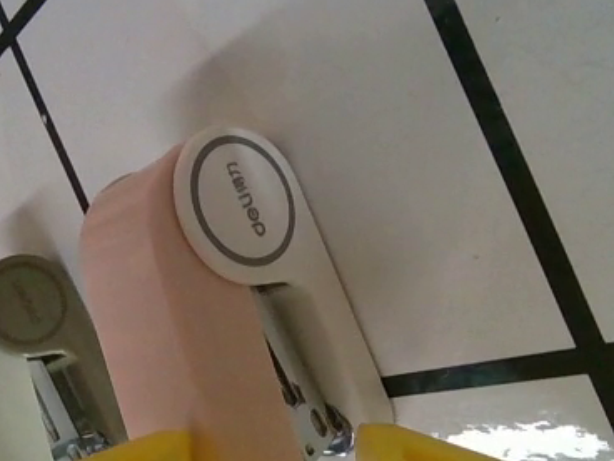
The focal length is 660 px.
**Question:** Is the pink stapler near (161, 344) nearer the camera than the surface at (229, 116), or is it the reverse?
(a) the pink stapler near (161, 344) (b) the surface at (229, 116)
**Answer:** a

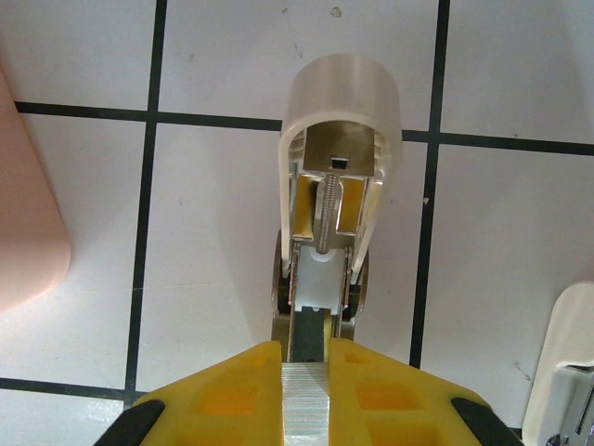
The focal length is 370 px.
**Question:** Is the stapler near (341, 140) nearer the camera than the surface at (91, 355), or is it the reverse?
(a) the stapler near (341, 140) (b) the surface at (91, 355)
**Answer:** a

